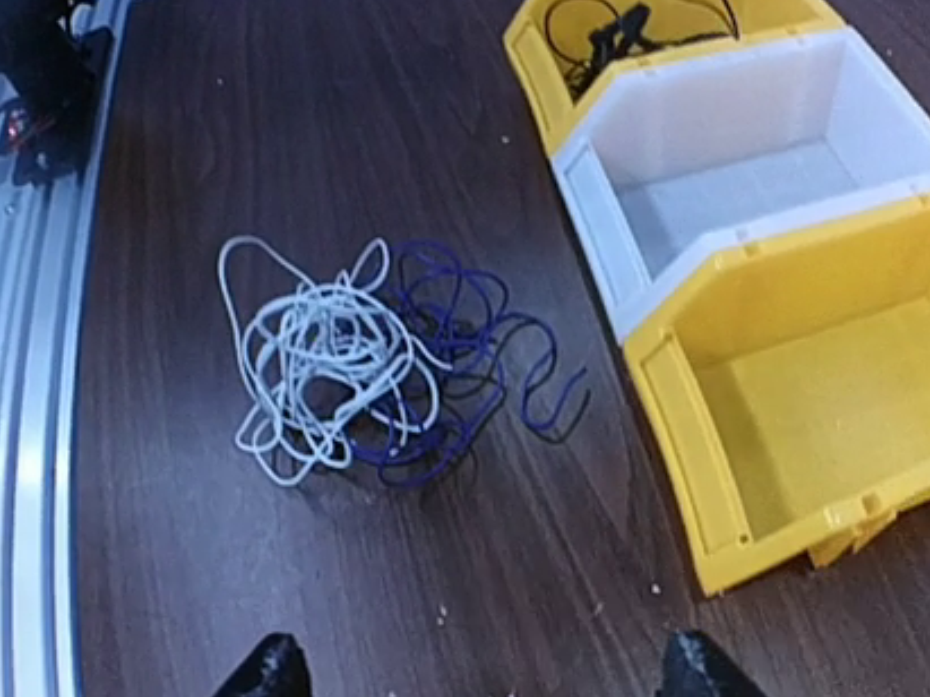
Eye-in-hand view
### Which direction, left or right, would a camera pan that heads toward the white plastic bin at <711, 155>?
[1] right [2] left
1

### If the yellow plastic bin at <876, 360> were pushed to the right in the image, would it end up nearer the photo's centre?
[1] yes [2] no
2

